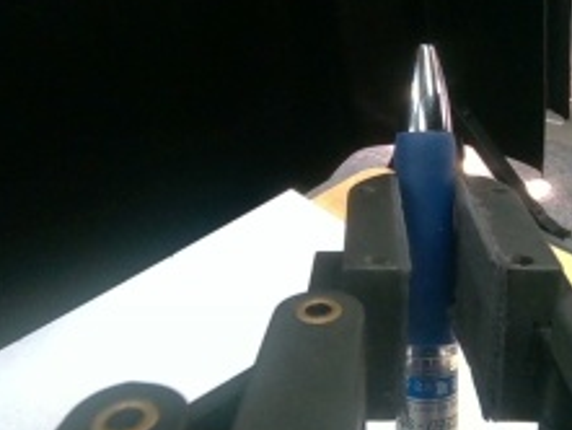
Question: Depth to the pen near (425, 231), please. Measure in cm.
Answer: It's roughly 9.7 cm from the lens.

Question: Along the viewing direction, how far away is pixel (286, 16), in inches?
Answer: Somewhere near 44.4 in.

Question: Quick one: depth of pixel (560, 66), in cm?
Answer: Its depth is about 160.1 cm.

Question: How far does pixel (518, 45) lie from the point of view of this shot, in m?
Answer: Maybe 1.152 m.

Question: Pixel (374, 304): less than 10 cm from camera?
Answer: Yes.

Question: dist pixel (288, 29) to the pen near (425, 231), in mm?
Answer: Straight line: 1112 mm.

